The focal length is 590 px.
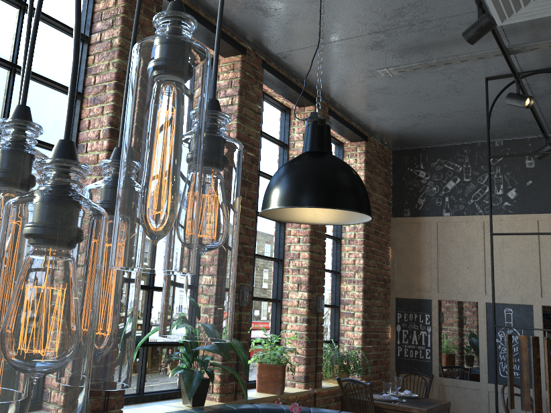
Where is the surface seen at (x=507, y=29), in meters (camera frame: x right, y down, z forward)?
(1.51, -1.17, 4.05)

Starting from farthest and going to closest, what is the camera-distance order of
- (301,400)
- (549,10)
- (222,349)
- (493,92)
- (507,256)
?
(507,256) > (493,92) > (301,400) > (222,349) > (549,10)

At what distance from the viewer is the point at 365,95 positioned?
5.32 metres

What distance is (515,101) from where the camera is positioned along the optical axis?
14.4 feet

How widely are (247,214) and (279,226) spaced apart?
1.04 metres

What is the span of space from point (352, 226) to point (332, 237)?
11.1 inches

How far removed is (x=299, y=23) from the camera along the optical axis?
399 centimetres

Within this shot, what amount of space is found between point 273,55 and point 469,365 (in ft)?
12.4

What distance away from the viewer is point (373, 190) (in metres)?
6.44

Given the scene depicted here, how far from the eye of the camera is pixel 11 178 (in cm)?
49

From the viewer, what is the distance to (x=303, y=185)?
104 inches

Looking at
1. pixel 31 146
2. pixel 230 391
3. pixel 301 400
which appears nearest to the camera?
pixel 31 146

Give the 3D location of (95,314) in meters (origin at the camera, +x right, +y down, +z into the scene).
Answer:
(-0.13, 0.08, 0.42)

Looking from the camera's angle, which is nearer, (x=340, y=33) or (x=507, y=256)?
(x=340, y=33)

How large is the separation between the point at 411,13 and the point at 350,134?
2305 millimetres

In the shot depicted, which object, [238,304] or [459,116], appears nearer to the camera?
[238,304]

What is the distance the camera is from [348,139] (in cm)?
627

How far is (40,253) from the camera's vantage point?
389 mm

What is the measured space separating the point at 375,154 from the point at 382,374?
7.51ft

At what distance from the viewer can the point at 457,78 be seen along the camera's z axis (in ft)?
16.1

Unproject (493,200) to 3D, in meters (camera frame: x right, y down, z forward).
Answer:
(2.22, -0.07, 6.42)

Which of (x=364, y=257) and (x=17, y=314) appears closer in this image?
(x=17, y=314)

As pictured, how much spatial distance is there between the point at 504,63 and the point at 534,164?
6.66 ft
